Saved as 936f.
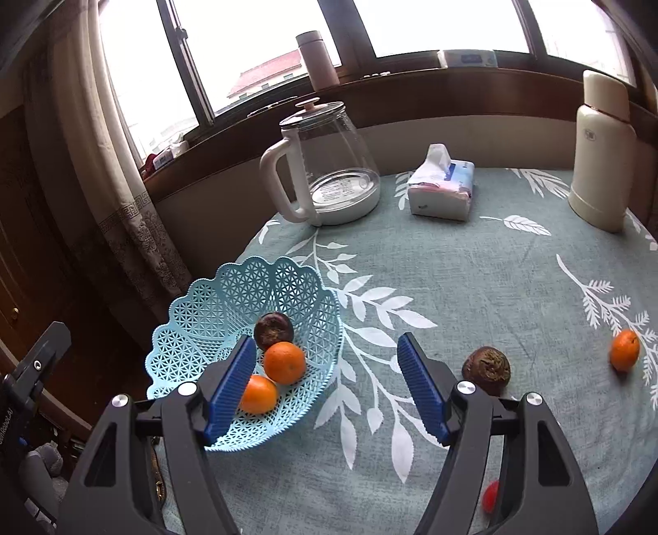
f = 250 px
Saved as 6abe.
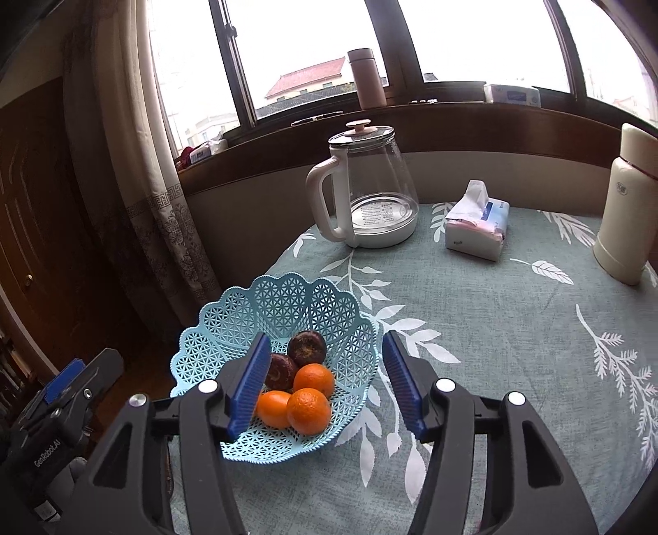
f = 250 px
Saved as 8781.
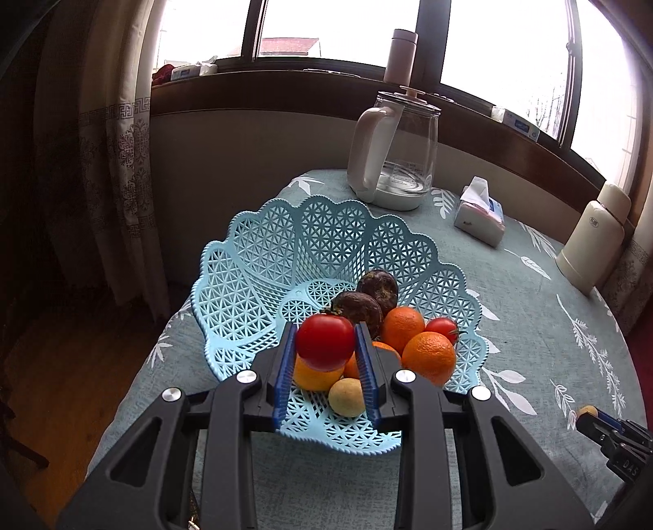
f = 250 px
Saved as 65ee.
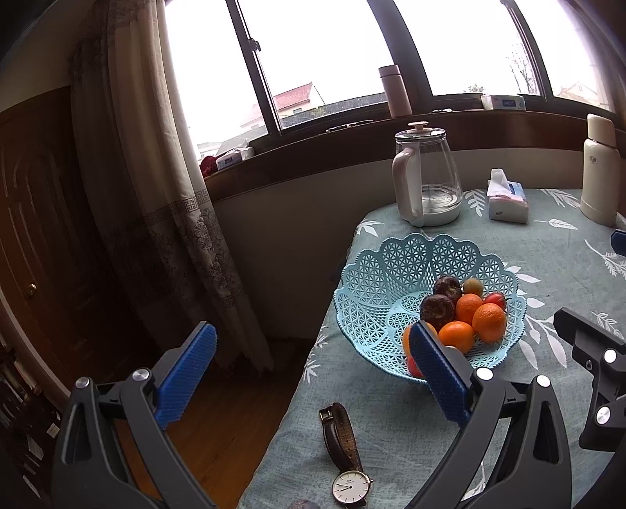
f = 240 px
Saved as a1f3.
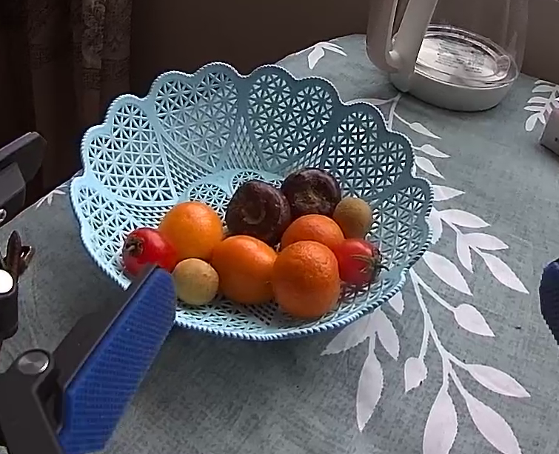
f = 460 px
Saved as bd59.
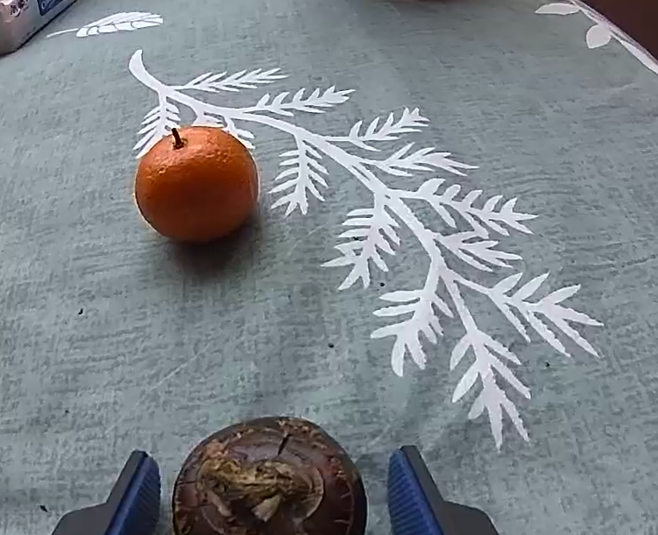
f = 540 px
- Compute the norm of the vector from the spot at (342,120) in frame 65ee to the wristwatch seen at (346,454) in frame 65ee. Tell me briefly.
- About 84.6 centimetres apart.
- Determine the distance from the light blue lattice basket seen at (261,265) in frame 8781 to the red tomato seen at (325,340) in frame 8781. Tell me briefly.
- roughly 11.7 centimetres
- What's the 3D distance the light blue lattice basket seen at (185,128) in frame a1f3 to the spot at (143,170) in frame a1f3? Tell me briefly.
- Roughly 4.8 centimetres in a straight line.
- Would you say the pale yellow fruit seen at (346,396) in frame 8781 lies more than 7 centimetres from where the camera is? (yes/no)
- Yes
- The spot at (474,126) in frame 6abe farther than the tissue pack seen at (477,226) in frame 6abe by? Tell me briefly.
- 10.0 centimetres more distance.
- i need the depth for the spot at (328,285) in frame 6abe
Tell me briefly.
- Estimated at 28.3 centimetres.
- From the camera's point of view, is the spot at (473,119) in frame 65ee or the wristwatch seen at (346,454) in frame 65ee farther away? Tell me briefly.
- That's the spot at (473,119) in frame 65ee.
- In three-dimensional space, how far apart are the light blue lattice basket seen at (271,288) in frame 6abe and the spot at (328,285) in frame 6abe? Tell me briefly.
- My estimate is 7.4 centimetres.
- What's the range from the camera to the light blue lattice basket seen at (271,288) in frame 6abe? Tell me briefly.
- Around 30.9 centimetres.
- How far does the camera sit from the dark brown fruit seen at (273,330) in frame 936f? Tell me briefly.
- It's about 24.5 centimetres away.
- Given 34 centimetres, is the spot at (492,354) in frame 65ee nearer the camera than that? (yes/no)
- Yes
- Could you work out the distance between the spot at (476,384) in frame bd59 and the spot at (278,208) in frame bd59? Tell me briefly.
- Around 9.0 centimetres.
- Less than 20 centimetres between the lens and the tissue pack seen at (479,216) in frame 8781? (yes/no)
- No
